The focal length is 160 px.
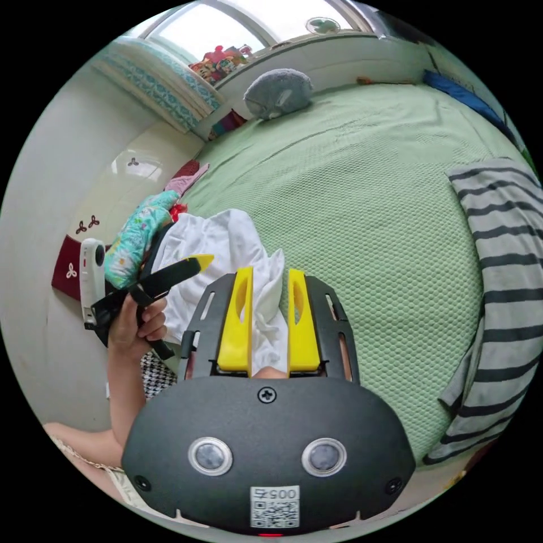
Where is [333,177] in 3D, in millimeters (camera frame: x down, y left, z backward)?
(-192, -119, -264)

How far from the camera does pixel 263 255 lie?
283 millimetres

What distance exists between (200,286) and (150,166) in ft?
4.265

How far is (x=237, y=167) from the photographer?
0.527 m

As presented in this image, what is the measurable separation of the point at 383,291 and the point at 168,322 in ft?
1.433

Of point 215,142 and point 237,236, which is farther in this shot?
point 215,142

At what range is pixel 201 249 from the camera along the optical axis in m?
0.375

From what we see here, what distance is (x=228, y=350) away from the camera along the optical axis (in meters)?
0.064

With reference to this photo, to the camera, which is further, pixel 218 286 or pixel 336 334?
pixel 218 286

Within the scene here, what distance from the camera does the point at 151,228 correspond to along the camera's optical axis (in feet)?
1.852

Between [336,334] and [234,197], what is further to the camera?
[234,197]

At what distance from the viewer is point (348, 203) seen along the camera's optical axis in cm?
22.8

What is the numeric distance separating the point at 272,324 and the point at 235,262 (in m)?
0.149

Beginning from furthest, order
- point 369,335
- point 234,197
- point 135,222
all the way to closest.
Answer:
point 135,222
point 234,197
point 369,335

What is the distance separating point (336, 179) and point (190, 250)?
38.0cm

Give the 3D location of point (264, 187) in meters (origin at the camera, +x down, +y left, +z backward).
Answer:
(-0.222, 0.021, -0.367)

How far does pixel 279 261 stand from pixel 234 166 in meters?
0.553

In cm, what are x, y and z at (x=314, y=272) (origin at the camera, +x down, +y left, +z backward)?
(-0.3, -6.0, -22.3)

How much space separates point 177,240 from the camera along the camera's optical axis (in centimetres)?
38.6

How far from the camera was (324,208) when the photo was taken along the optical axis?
0.831 feet

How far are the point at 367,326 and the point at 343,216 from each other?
0.545ft

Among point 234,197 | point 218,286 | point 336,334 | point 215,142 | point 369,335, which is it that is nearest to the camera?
point 336,334

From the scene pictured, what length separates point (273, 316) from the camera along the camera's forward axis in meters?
0.229
